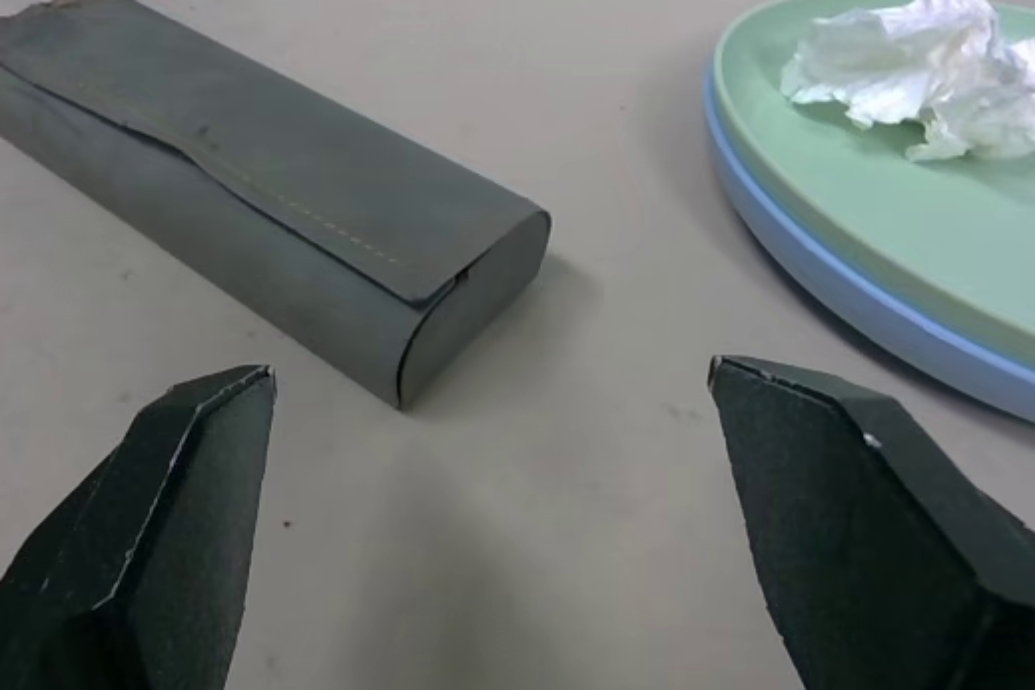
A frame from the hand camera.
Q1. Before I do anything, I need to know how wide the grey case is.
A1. I'd say 0.052 m.

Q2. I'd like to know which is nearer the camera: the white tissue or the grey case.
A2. That would be the grey case.

